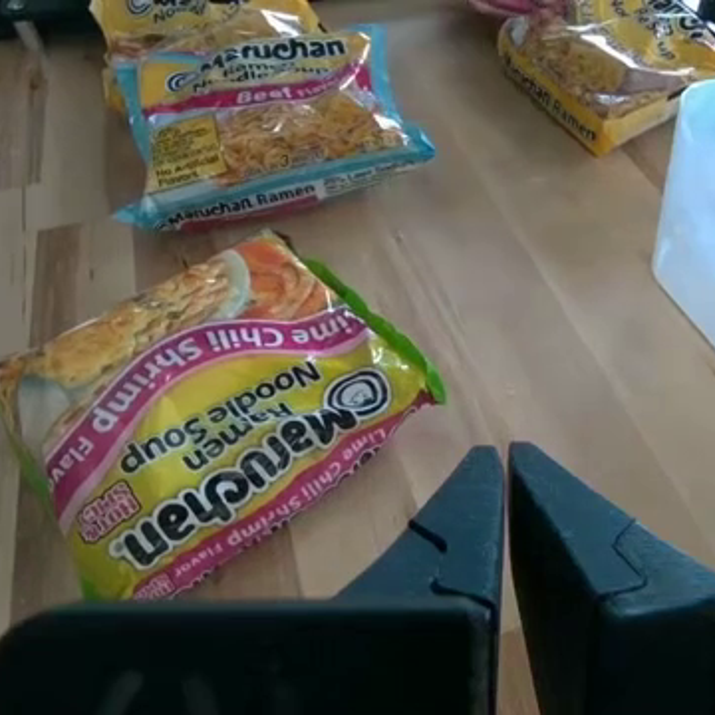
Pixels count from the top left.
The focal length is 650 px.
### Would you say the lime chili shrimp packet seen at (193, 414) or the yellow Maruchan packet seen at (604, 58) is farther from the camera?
The yellow Maruchan packet

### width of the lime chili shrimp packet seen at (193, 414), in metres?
Approximately 0.125 m

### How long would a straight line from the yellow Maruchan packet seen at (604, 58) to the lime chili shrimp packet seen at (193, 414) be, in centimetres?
Approximately 28.9 cm

